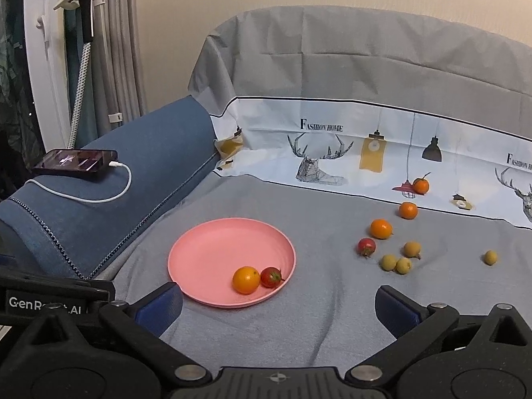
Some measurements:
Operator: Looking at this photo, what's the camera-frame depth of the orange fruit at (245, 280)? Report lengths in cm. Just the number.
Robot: 41.3
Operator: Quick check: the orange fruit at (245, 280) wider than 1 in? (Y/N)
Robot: Y
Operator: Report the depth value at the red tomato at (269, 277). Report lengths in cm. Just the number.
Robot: 41.8
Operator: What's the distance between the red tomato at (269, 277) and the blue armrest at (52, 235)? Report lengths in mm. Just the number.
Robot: 313
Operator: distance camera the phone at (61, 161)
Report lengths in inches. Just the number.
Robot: 15.9
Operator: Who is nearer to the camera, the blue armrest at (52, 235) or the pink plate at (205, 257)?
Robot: blue armrest
